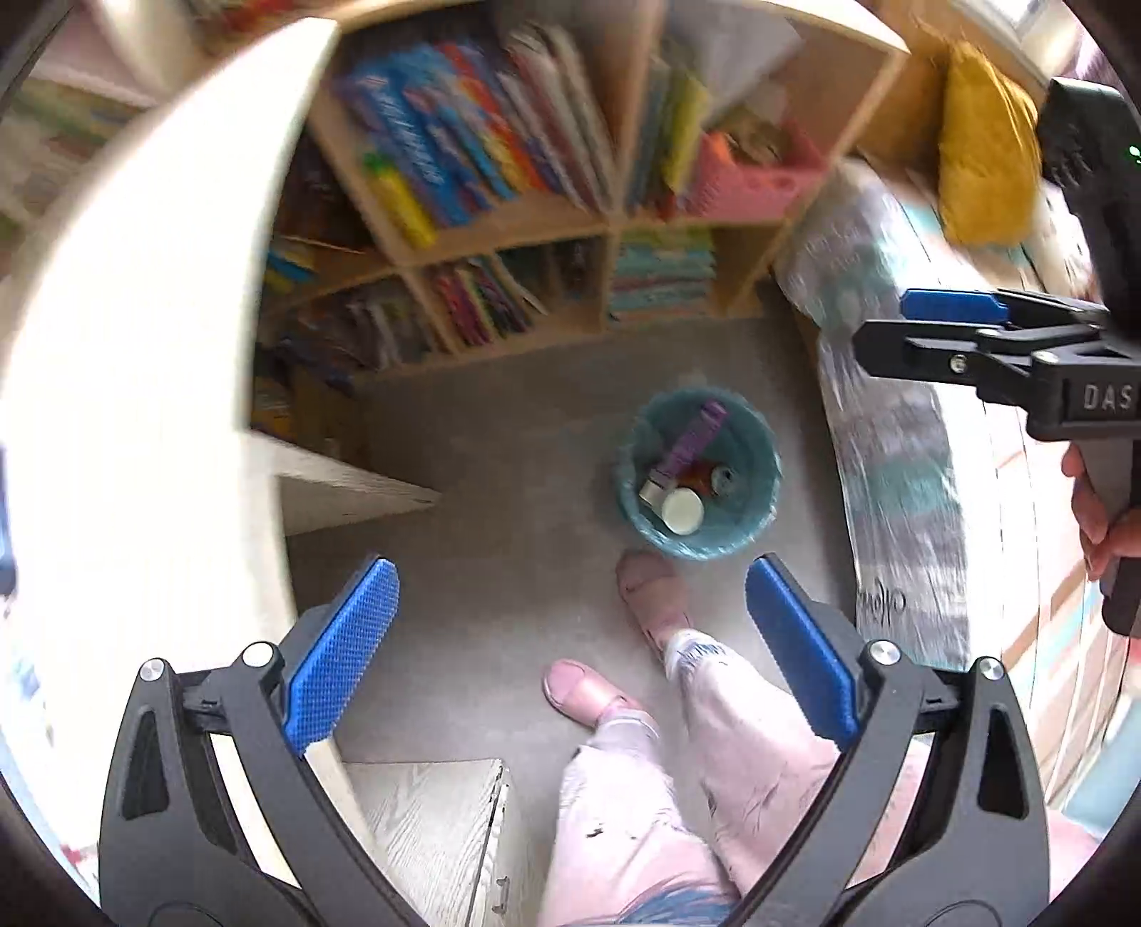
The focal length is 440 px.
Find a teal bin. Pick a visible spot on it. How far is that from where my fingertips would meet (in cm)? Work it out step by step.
Where the fingertips would meet: pixel (571, 560), depth: about 13.1 cm
Teal bin: pixel (714, 547), depth: about 58.4 cm
Ahead = object depth - fingertip depth = 58.4 - 13.1 = 45.3 cm
Right of the fingertips: about 20.0 cm
Down from the fingertips: about 10.8 cm
Total distance = sqrt(ahead^2 + right^2 + down^2) = sqrt(45.3^2 + 20.0^2 + 10.8^2) = 50.7 cm
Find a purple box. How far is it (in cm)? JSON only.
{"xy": [690, 446], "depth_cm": 71.5}
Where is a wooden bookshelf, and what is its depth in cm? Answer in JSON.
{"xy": [514, 236], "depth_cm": 53.0}
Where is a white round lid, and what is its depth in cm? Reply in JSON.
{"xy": [683, 508], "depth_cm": 72.0}
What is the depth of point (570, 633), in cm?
79.8
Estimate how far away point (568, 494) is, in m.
0.847
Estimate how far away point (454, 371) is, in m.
0.882
